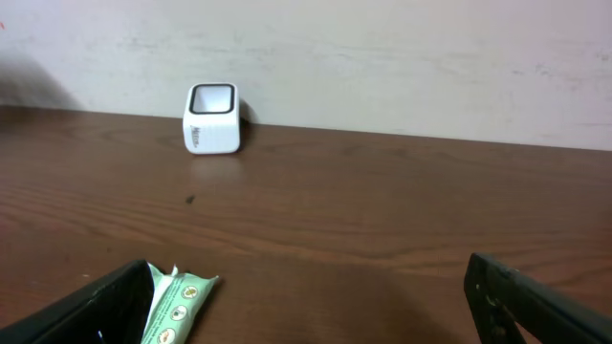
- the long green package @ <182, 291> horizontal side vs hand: Left.
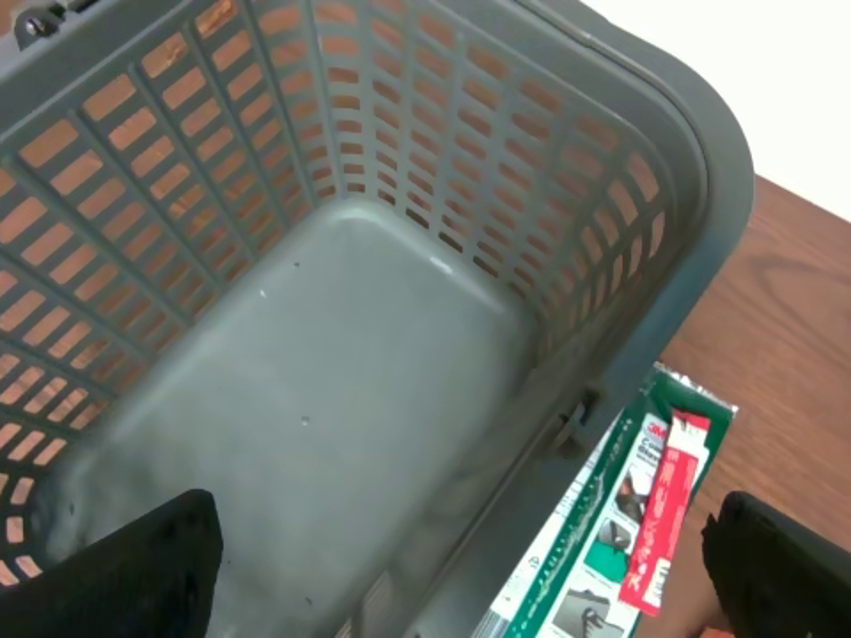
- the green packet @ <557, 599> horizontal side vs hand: Right.
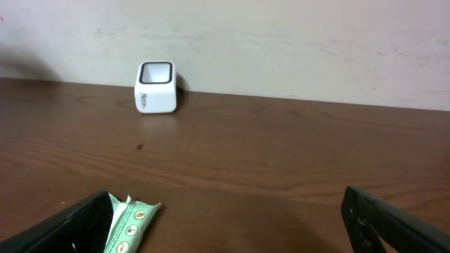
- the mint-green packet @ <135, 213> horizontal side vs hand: Left.
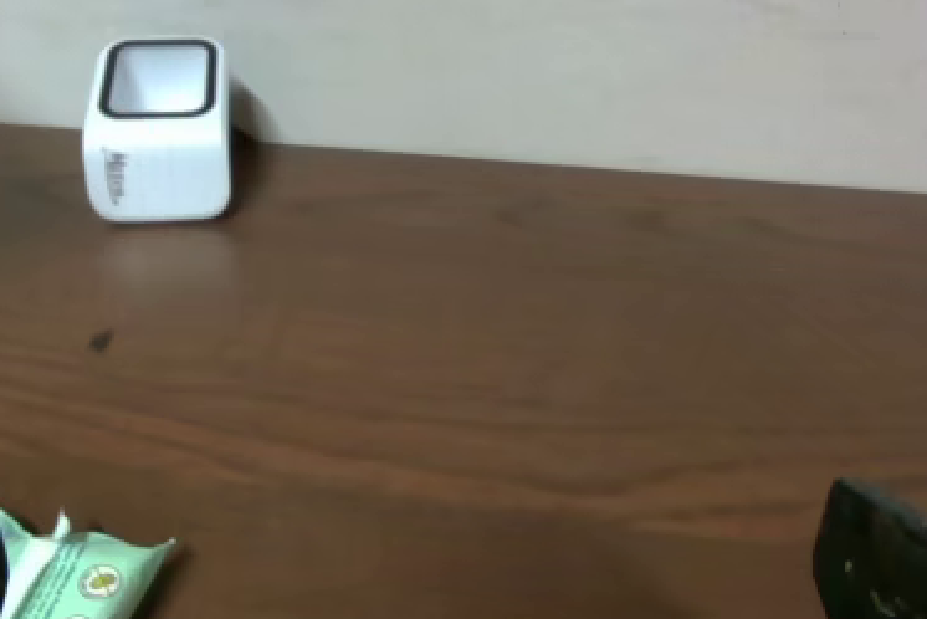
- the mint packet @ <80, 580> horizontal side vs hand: Left.
